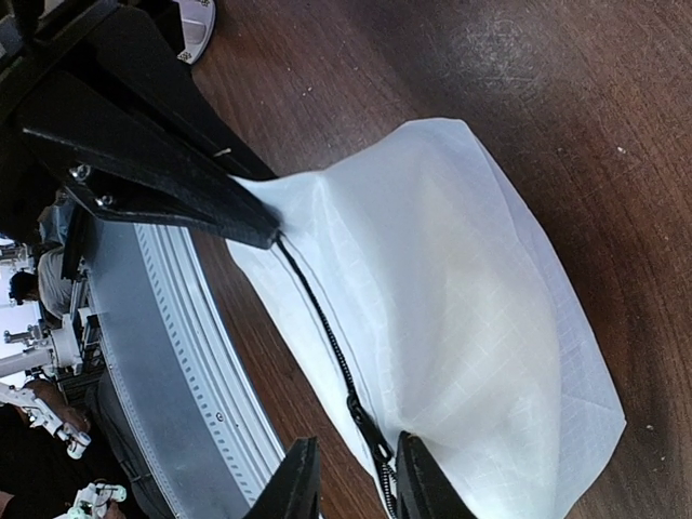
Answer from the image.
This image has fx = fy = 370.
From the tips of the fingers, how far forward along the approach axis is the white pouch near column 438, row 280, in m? 0.015m
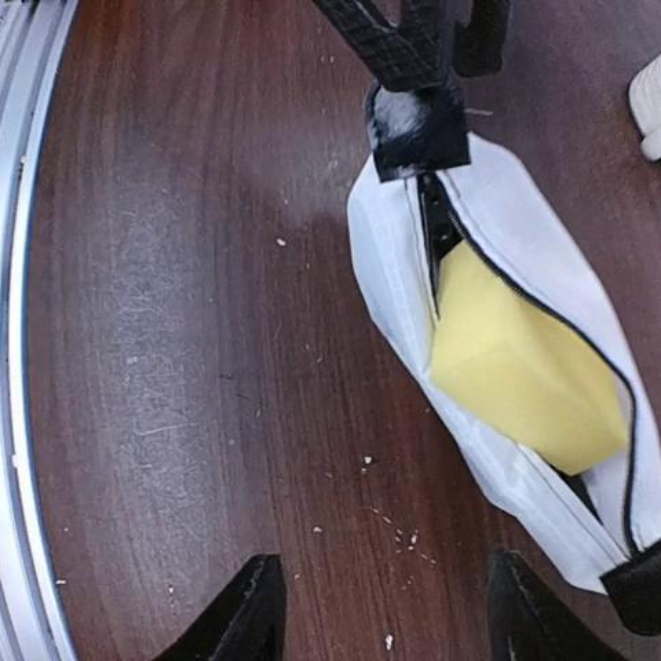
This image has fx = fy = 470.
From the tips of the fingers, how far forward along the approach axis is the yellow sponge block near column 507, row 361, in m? 0.064m
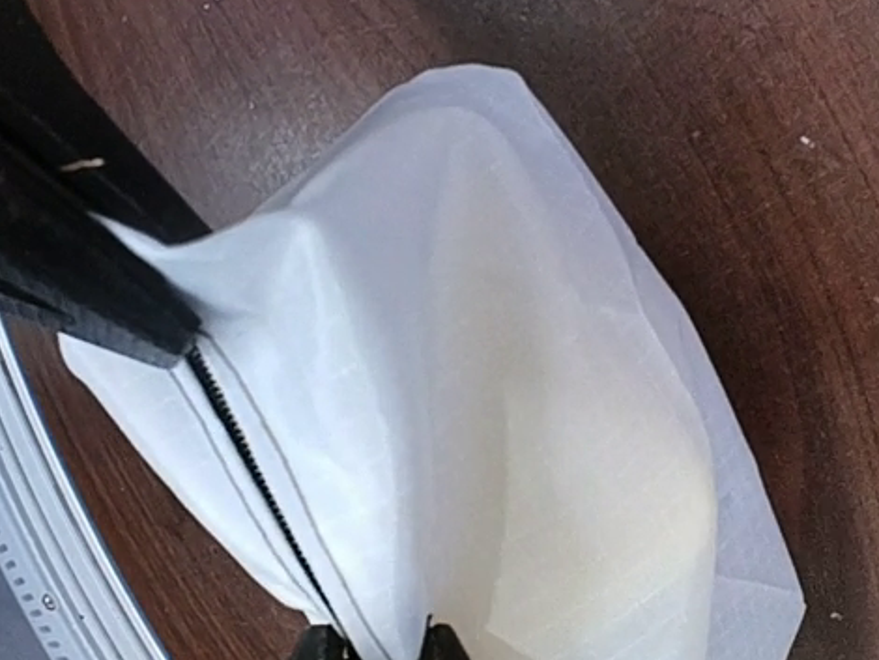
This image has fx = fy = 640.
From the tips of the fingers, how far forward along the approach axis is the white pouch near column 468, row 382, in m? 0.020m
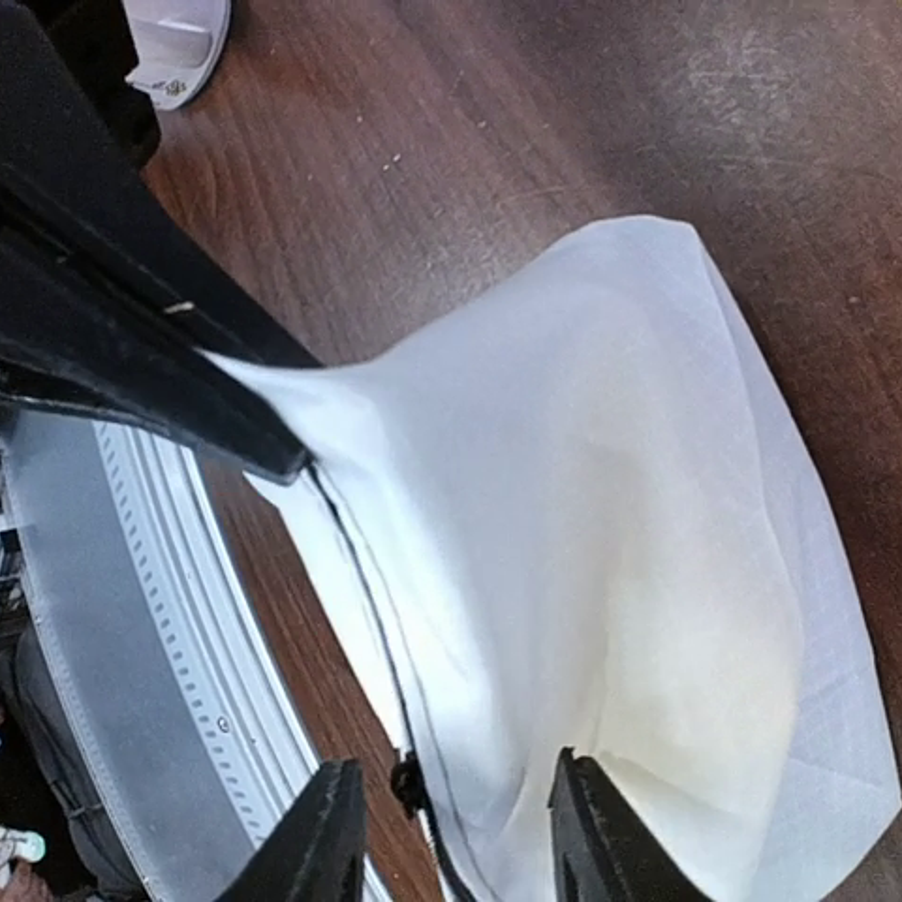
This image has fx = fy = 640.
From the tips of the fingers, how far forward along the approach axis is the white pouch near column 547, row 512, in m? 0.017m
